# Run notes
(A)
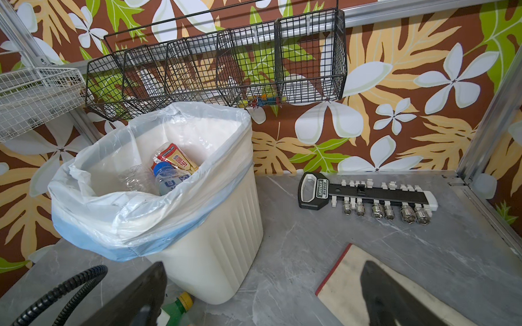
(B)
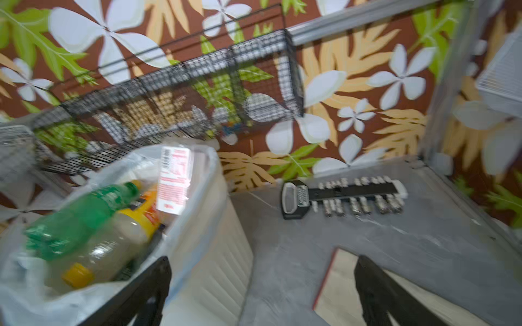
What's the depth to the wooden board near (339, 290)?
35 cm
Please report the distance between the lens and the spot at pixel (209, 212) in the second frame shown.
25 cm
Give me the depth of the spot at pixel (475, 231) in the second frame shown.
38 cm
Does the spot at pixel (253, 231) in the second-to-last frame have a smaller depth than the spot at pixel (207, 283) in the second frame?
no
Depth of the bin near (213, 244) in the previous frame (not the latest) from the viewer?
28 cm
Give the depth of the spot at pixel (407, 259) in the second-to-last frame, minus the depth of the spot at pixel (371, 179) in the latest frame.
-13 cm
